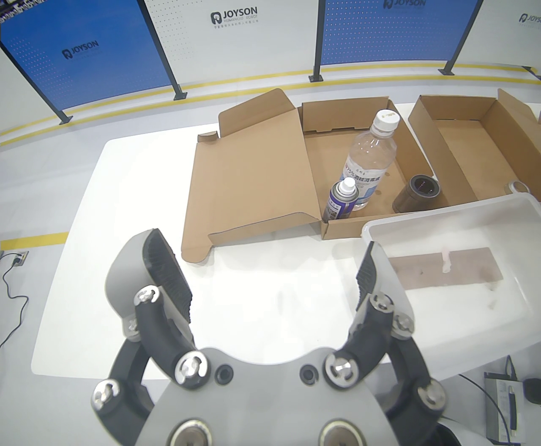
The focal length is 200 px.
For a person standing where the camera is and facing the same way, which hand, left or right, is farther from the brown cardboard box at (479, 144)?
Left
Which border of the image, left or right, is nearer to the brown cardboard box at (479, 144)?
Right
